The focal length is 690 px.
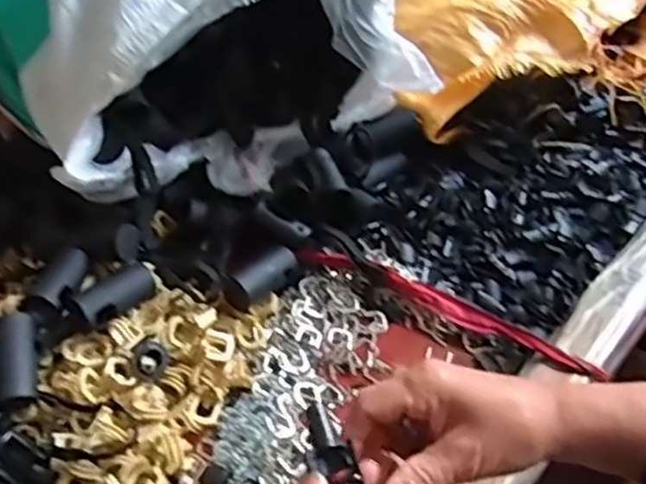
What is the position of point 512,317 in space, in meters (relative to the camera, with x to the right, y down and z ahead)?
(0.154, 0.059, 0.575)

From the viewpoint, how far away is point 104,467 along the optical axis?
49.3cm

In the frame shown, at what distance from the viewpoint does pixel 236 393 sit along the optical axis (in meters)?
0.542

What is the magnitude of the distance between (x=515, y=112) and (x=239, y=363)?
1.205ft

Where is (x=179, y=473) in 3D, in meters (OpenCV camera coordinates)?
(-0.099, 0.157, 0.505)

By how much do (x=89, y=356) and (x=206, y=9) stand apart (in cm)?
27.0

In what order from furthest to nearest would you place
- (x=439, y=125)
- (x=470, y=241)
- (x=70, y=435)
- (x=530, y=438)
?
(x=439, y=125)
(x=470, y=241)
(x=70, y=435)
(x=530, y=438)

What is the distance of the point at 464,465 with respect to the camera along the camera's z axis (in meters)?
0.365

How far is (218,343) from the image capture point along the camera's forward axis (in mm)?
550

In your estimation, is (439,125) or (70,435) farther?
(439,125)

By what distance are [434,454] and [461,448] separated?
14 millimetres

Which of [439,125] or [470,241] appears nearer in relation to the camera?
[470,241]

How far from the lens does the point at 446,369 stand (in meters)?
0.381

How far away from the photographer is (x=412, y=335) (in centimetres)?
57.4

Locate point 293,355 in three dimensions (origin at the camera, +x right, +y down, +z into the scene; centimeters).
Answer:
(-2.4, 8.8, 56.7)

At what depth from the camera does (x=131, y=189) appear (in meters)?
0.585

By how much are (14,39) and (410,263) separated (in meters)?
0.374

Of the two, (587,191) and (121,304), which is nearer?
(121,304)

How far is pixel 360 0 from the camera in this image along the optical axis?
1.787ft

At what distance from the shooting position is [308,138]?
2.059ft

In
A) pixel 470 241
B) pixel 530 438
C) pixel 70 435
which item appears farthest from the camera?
pixel 470 241

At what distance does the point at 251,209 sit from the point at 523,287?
0.807 ft

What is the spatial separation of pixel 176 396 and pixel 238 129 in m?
0.239
